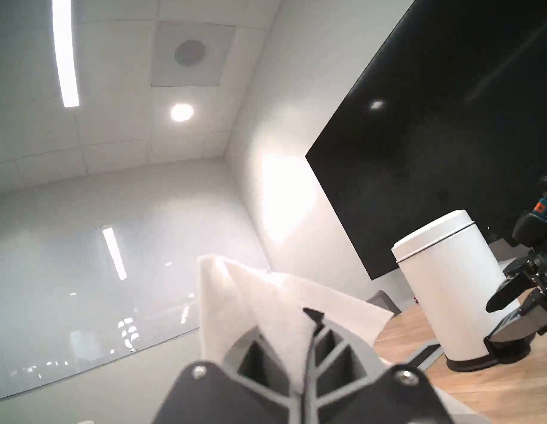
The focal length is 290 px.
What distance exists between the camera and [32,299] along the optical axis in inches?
87.26

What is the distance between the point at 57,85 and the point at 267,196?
1913 mm

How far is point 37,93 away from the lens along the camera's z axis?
1929 millimetres

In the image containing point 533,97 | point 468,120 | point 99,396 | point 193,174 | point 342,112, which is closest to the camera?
point 533,97

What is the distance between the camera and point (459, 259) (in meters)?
0.45

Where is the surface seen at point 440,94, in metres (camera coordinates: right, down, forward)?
(0.680, -0.498, 1.117)

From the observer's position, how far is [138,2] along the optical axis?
173.1 centimetres

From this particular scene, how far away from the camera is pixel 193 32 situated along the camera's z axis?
210.4 centimetres

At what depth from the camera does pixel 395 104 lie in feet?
4.31

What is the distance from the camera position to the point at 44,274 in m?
2.35

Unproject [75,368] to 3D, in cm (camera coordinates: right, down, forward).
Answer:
(-161.7, 121.6, 208.4)

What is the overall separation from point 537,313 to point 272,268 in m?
2.91

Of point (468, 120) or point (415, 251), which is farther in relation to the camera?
point (468, 120)

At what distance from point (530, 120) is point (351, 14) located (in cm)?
121.1

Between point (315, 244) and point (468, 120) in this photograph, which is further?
point (315, 244)

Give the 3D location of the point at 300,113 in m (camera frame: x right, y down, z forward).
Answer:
(0.196, -0.742, 2.191)

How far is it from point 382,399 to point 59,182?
11.470ft

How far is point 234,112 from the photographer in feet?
9.93

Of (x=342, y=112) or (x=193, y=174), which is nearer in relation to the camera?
(x=342, y=112)

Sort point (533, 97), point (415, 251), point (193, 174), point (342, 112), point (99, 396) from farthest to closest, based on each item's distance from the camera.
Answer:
point (193, 174)
point (99, 396)
point (342, 112)
point (533, 97)
point (415, 251)

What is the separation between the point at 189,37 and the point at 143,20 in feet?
1.20

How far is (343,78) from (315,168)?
0.58m

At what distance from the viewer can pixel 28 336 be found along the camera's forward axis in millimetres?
2068
